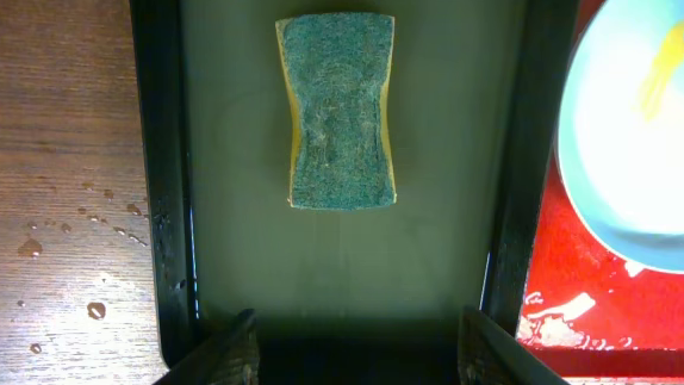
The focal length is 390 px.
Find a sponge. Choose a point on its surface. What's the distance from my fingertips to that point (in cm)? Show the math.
Where the fingertips would meet: pixel (358, 328), depth ≈ 9.5 cm
Sponge: pixel (335, 45), depth ≈ 17.7 cm
Ahead = object depth − fingertip depth = 17.7 − 9.5 = 8.2 cm
Right of the fingertips ≈ -1.1 cm
Down from the fingertips ≈ -10.0 cm
Straight-line distance = √(ahead² + right² + down²) = √(8.2² + (-1.1)² + (-10.0)²) = 13.0 cm
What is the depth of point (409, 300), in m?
0.239
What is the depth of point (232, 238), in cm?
22.3
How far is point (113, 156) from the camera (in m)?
0.212
